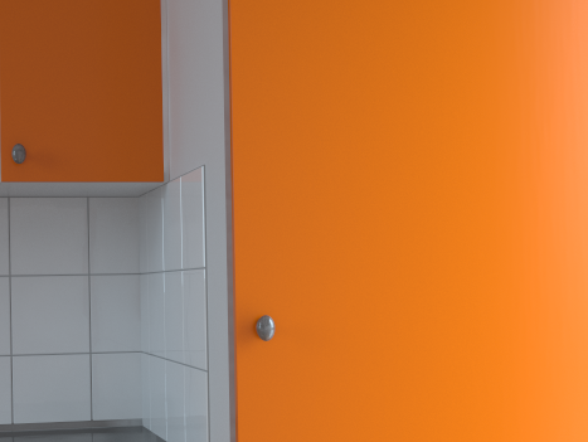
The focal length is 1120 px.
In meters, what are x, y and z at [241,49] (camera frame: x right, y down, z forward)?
(-0.09, -0.27, 1.79)

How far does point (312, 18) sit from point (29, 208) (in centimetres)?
104

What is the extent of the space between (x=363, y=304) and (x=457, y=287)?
16 cm

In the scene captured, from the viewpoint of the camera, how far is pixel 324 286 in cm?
180

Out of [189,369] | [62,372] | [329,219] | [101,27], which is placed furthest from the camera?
[62,372]

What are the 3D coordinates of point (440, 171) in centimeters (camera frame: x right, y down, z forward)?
(23, -8, 185)

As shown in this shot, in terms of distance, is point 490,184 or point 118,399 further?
point 118,399

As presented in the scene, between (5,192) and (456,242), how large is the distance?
108 centimetres

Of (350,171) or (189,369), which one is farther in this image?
(189,369)

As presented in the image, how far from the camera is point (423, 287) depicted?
72.2 inches

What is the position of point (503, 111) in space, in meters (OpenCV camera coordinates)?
(0.34, -0.18, 1.88)

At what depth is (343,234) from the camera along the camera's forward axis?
5.94ft

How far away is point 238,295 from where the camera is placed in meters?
1.76

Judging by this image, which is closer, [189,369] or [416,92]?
[416,92]

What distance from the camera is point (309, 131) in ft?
5.93

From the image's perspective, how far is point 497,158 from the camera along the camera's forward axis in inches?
73.8

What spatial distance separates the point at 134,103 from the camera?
2304mm

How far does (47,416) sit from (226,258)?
910 millimetres

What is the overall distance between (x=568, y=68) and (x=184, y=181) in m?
0.72

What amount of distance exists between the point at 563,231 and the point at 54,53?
106 cm

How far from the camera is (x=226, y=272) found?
1.88 metres

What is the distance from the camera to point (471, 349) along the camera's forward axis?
1844 mm

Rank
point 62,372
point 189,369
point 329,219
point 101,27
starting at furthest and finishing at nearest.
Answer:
point 62,372 > point 101,27 > point 189,369 > point 329,219
